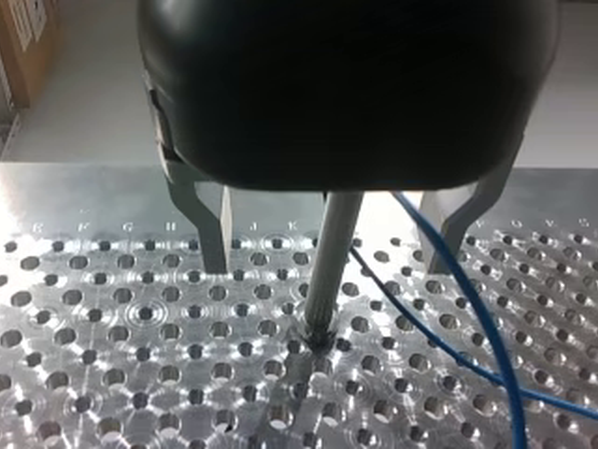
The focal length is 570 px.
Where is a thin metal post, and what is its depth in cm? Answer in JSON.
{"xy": [344, 202], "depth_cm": 18.6}
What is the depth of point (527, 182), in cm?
33.1
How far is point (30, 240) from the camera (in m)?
0.259
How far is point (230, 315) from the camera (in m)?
0.240
